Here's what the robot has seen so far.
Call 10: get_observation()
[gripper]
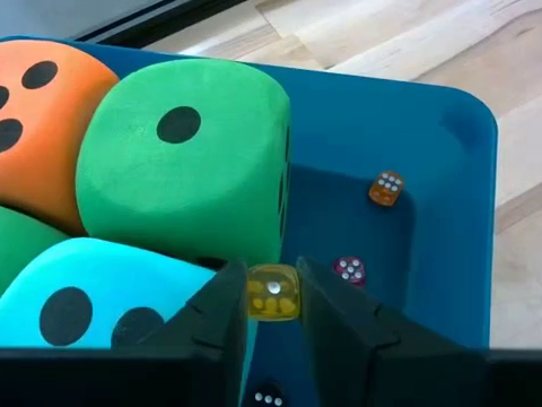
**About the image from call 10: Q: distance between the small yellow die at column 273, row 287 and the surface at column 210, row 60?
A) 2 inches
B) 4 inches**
B)

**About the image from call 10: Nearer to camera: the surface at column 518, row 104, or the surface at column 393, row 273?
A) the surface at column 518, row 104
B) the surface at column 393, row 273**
B)

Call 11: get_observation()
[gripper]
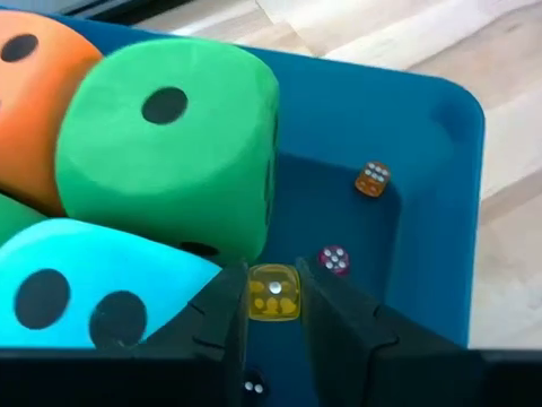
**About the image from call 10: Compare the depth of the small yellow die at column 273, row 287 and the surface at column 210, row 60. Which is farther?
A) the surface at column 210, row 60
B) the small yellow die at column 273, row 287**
A)

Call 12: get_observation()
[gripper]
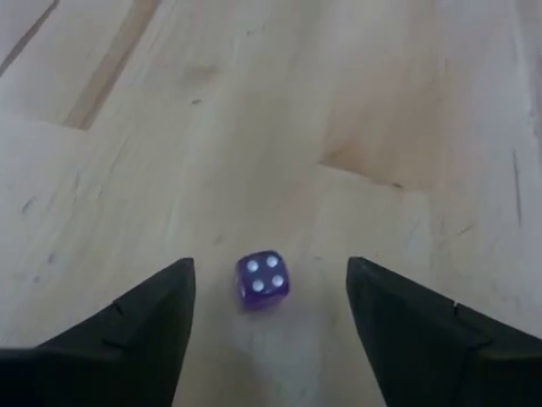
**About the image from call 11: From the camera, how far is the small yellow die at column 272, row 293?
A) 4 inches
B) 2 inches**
A)

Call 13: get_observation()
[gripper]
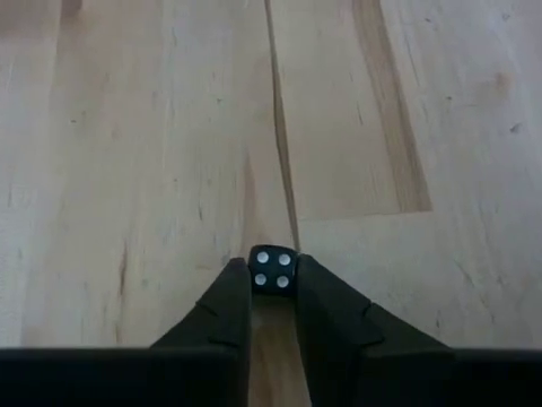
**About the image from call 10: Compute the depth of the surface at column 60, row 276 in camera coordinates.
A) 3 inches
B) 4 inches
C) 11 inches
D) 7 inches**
B)

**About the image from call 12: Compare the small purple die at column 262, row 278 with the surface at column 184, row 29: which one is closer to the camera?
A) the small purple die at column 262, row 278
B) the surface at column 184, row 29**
A)

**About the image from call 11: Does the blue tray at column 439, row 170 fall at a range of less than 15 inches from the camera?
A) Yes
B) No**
A)

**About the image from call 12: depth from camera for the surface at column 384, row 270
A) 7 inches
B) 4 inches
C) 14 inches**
B)

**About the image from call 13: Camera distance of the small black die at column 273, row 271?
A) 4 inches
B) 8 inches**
A)

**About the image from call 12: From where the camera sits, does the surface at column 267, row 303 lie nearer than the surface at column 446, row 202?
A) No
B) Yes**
B)

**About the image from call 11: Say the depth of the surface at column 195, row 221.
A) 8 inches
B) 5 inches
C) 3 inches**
B)

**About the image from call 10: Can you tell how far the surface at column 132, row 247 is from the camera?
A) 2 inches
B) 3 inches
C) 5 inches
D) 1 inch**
C)

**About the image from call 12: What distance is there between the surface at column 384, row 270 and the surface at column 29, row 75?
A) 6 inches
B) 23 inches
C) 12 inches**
A)

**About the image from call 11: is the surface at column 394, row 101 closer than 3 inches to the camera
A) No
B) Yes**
A)

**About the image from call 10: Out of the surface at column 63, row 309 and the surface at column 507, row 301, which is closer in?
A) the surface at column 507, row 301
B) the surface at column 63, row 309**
B)

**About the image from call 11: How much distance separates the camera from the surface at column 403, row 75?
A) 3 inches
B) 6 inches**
B)

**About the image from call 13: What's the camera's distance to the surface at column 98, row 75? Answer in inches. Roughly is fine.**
5 inches

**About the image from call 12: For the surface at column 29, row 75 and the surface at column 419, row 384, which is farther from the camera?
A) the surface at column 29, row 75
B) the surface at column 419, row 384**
A)

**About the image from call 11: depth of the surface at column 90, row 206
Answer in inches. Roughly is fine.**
5 inches

